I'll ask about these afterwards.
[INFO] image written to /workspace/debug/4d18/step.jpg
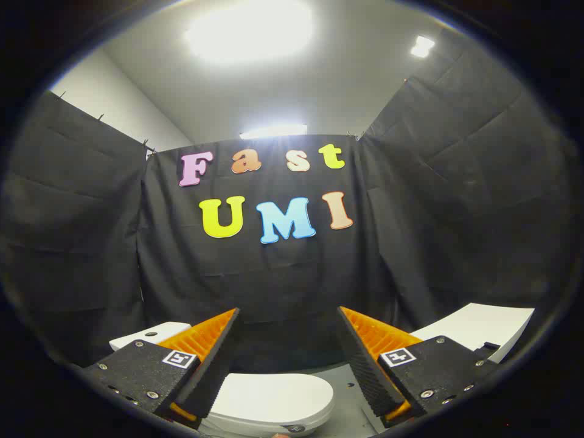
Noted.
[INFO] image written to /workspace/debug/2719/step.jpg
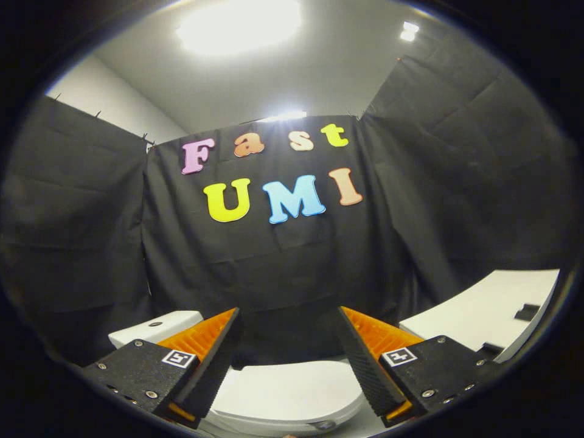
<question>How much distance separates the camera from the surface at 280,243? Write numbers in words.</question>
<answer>One hundred nine centimetres</answer>
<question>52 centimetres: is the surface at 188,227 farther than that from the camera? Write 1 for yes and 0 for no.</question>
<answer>1</answer>
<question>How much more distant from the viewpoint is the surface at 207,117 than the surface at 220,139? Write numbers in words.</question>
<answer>One hundred forty-two centimetres</answer>
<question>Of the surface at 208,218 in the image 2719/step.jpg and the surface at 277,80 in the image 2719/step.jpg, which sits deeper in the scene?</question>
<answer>The surface at 277,80 in the image 2719/step.jpg</answer>
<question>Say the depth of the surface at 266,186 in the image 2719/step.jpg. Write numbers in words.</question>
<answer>One hundred twenty-three centimetres</answer>
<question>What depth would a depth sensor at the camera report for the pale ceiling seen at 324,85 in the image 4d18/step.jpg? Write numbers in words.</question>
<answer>Two hundred twenty-three centimetres</answer>
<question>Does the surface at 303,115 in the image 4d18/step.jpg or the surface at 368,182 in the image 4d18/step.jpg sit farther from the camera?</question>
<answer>The surface at 303,115 in the image 4d18/step.jpg</answer>
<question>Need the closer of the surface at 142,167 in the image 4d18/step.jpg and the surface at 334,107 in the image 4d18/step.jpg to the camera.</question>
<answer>The surface at 142,167 in the image 4d18/step.jpg</answer>
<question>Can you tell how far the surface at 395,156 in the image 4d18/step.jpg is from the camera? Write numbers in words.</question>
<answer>One hundred eight centimetres</answer>
